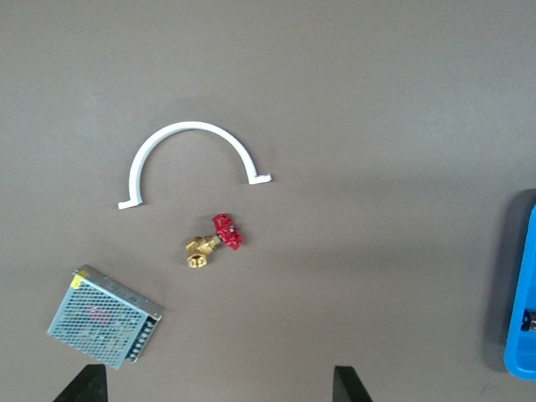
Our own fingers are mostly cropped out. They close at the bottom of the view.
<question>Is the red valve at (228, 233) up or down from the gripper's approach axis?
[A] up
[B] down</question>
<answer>[A] up</answer>
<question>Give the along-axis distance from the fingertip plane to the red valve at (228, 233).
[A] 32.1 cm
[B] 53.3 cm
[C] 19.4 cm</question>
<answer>[A] 32.1 cm</answer>
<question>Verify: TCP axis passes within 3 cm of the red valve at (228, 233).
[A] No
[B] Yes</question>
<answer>[A] No</answer>
